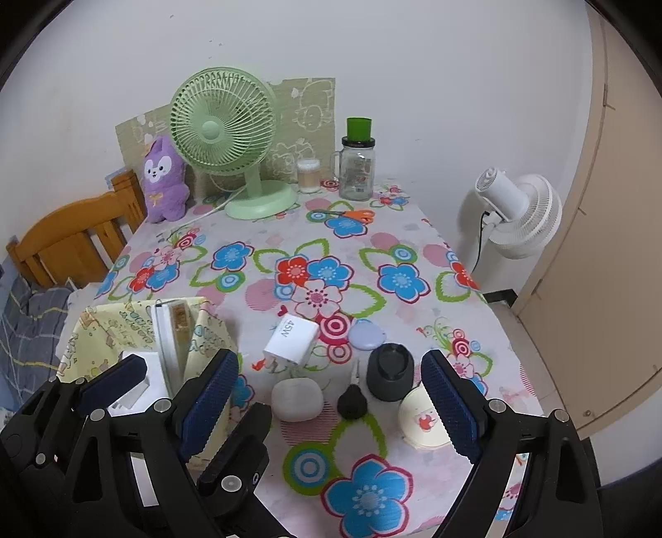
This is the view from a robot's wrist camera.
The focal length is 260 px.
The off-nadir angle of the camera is 48 deg.
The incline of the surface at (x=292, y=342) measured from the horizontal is 1 deg.
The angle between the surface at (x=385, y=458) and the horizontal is 0 deg.
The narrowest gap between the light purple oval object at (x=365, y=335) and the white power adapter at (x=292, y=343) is 1.5 inches.
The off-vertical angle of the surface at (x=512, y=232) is 25 deg.
